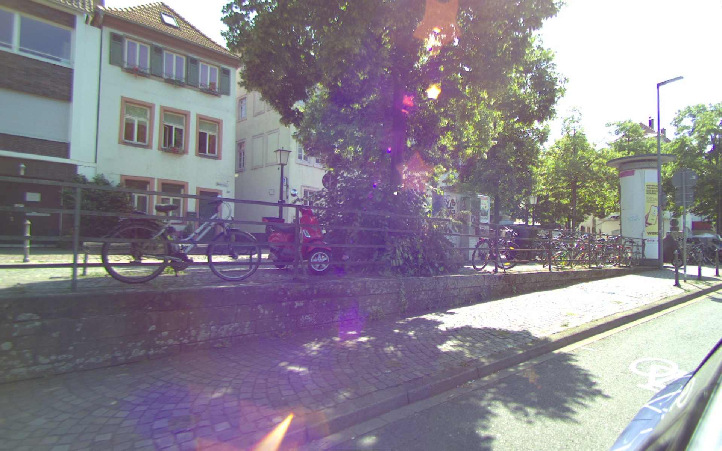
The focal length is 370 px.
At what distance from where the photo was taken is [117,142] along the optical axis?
15823 millimetres

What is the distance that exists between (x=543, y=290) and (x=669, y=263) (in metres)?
12.4

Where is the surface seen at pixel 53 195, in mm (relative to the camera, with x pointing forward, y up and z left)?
(14808, 969, 12012)

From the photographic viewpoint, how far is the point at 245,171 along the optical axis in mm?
25372

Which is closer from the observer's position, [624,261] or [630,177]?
[624,261]

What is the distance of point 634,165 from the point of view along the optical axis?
609 inches

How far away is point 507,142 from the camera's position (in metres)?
17.9

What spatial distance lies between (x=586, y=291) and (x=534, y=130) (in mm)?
11612

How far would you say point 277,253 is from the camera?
22.9 feet

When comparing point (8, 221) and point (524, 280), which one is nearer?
point (524, 280)

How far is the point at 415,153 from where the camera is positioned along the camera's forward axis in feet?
47.8

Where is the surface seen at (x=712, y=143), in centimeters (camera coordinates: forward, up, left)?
(2030, 409, -1937)

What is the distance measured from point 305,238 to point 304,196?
1717 millimetres

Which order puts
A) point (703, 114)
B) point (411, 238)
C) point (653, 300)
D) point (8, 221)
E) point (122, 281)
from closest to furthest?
point (122, 281)
point (411, 238)
point (653, 300)
point (8, 221)
point (703, 114)

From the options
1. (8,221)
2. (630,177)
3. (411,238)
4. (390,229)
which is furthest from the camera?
(630,177)

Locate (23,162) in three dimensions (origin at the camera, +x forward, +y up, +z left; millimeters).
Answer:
(13843, 2105, 12353)

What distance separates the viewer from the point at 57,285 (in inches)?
157

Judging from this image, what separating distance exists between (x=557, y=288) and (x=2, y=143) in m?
18.6

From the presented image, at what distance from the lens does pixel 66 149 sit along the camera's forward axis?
14.7m

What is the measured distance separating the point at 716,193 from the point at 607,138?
5728 millimetres

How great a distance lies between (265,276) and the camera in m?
5.64

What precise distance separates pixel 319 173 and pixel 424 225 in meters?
17.5

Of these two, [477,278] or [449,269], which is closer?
[477,278]
